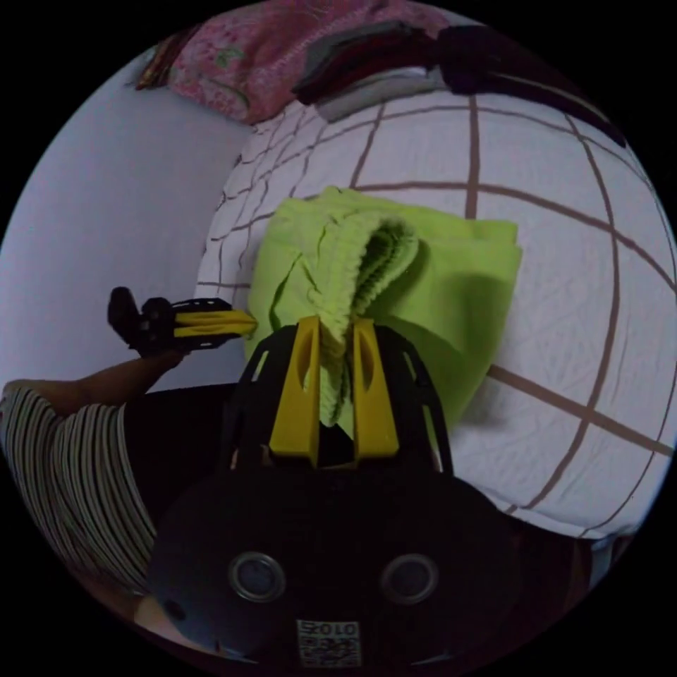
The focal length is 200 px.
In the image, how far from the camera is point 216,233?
1.738 feet

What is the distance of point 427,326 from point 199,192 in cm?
83.0

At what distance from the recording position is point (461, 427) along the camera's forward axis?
0.454 ft

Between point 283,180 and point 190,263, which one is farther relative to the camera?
point 190,263

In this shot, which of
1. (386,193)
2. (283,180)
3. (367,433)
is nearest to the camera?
(367,433)

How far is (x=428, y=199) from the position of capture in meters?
0.152

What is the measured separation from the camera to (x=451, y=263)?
0.126m

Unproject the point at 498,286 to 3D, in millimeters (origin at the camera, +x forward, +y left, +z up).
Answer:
(106, -113, 41)

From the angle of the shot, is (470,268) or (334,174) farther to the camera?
(334,174)

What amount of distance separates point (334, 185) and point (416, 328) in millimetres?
241

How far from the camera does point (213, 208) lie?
53.4 centimetres

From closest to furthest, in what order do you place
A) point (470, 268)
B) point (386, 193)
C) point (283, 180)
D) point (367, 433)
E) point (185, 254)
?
point (367, 433) < point (470, 268) < point (386, 193) < point (283, 180) < point (185, 254)

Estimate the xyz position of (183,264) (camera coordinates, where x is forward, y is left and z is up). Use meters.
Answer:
(0.539, 0.538, 0.286)

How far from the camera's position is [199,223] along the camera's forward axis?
0.524 m

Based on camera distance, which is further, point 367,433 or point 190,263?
point 190,263

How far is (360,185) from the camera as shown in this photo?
0.665 feet

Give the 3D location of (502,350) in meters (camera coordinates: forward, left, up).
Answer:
(0.122, -0.130, -0.004)

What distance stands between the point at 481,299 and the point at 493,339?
3.0cm

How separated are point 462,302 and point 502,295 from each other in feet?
0.099

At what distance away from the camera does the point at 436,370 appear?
0.140 m

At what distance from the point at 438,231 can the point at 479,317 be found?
0.078m

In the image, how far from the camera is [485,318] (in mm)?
116

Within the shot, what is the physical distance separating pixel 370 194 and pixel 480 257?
0.508 feet
